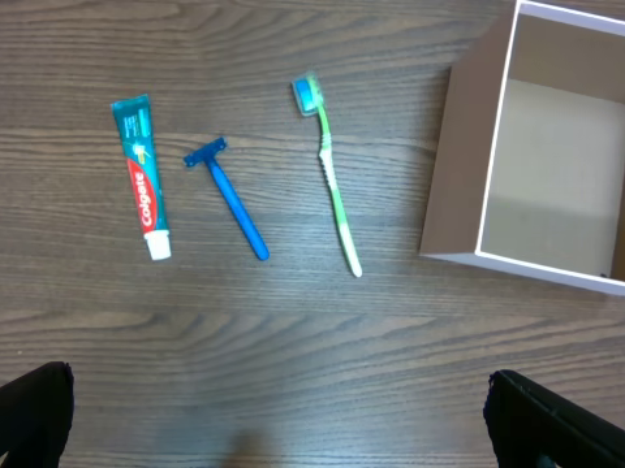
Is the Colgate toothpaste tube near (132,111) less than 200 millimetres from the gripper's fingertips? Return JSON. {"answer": false}
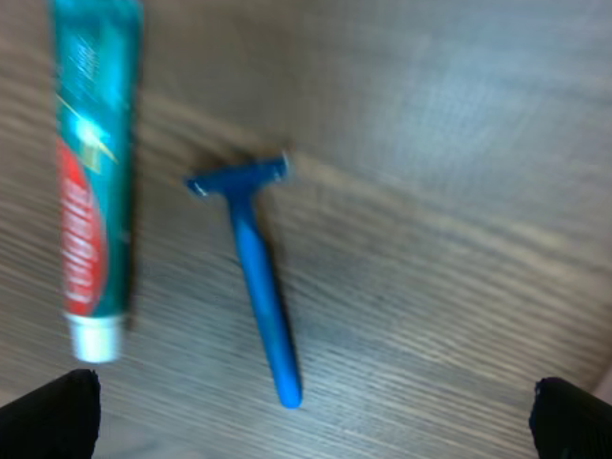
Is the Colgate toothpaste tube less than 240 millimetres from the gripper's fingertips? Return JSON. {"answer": true}
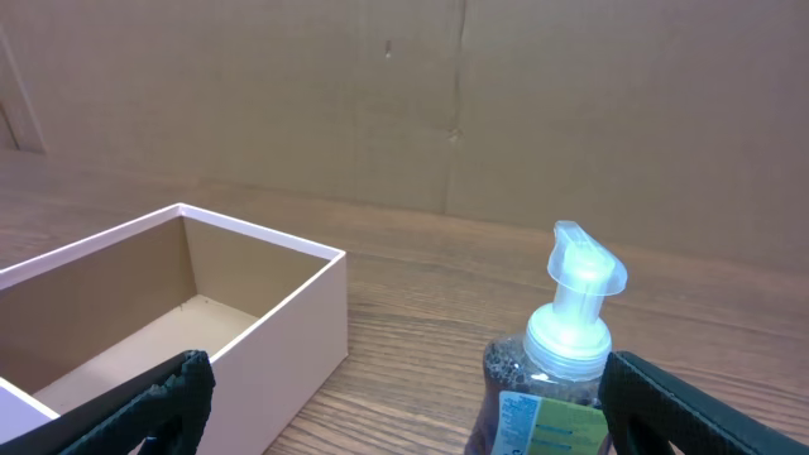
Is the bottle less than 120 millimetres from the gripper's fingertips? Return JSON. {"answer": false}
